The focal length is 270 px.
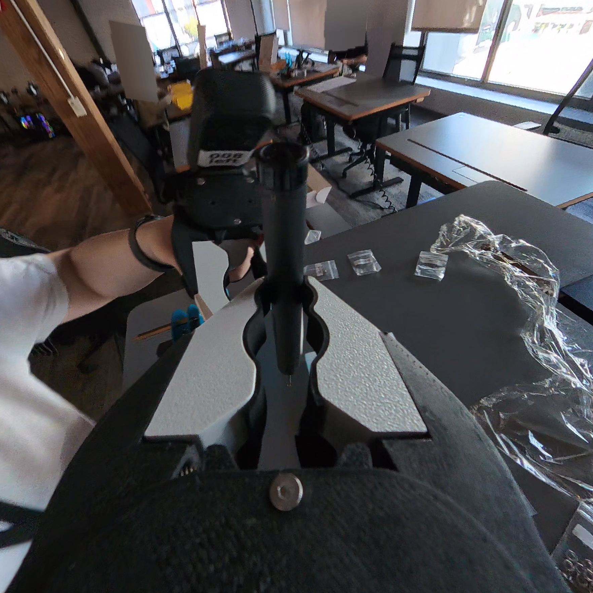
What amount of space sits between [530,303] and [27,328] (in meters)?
0.630

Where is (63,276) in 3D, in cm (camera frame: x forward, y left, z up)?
(35.6, 31.1, 2.7)

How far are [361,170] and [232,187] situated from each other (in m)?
3.274

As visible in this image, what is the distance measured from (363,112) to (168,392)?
2.642m

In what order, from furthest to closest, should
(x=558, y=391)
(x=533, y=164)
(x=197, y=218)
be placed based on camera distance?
1. (x=533, y=164)
2. (x=558, y=391)
3. (x=197, y=218)

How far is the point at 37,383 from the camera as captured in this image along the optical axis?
31.7 centimetres

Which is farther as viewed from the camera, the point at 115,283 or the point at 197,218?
the point at 115,283

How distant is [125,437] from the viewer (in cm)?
6.1

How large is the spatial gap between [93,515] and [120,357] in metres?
2.194

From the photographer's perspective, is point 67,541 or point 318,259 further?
point 318,259

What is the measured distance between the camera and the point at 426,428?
0.065m

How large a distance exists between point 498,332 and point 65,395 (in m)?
2.306

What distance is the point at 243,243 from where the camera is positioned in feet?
0.788

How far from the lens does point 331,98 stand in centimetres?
255.4

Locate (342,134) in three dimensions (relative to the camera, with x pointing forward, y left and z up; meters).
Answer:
(3.934, -0.649, 2.301)

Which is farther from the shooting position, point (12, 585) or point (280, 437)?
point (280, 437)

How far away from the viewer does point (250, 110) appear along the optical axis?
0.148m

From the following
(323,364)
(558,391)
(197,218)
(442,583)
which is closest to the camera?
(442,583)

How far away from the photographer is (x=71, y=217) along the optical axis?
11.555ft

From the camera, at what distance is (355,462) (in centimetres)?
5.7

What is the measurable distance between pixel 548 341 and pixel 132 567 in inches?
16.73

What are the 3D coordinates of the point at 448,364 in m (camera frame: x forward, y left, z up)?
(0.326, -0.180, -0.081)

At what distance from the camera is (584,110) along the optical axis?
1802 millimetres
